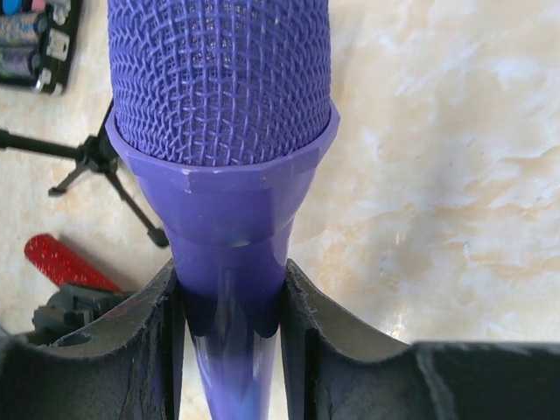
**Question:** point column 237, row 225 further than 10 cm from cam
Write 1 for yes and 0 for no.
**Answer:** 0

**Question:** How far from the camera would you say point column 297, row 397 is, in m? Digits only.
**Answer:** 0.091

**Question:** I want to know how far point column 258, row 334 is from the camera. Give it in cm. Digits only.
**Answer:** 12.0

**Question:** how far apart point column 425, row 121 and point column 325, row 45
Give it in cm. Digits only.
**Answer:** 19.7

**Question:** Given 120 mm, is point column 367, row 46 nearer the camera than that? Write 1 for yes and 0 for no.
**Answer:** 0

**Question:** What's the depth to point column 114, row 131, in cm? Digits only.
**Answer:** 7.8

